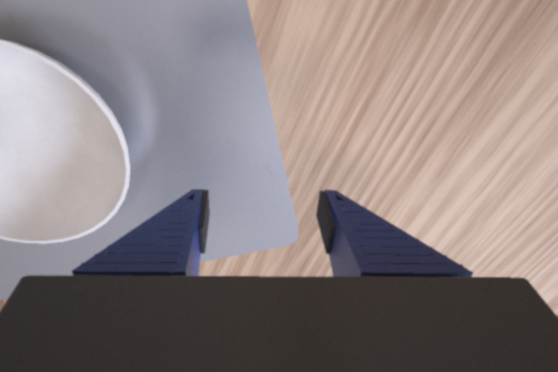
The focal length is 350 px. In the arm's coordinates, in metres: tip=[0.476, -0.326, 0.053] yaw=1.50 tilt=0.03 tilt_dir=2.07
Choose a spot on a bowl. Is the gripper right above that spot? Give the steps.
Bowl: at (11, 141)
Where the gripper would land: (250, 85)
Offset right in the image ≈ -0.205 m
Offset up in the image ≈ -0.051 m
Image right, in the arm's axes = (cos(yaw), sin(yaw)) = (cos(1.50), sin(1.50)) = (0.071, 0.997)
Image up, in the arm's axes = (-sin(yaw), cos(yaw)) = (-0.997, 0.071)
Move = offset right × image right + offset up × image up = -0.205 × (0.071, 0.997) + (-0.051) × (-0.997, 0.071) = (0.036, -0.208) m
New position = tip + move = (0.476, -0.326) + (0.036, -0.208) = (0.512, -0.534) m
Length of the move = √(0.036² + (-0.208)²) = 0.211 m
Lined up (within 0.02 m)? 0.211 ≥ 0.02, so no
